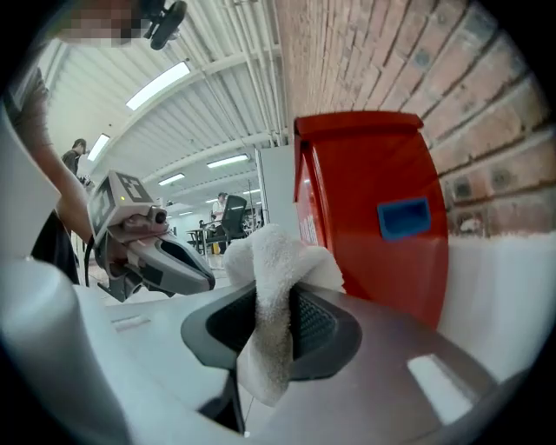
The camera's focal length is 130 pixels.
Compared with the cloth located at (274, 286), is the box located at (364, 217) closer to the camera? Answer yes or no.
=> No
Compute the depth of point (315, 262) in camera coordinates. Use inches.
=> Looks like 3.7in.
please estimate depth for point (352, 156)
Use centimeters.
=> That's 11.8cm.
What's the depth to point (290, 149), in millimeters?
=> Approximately 1616mm.
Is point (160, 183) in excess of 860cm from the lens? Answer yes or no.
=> No
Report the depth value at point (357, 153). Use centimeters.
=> Depth: 11.7cm.
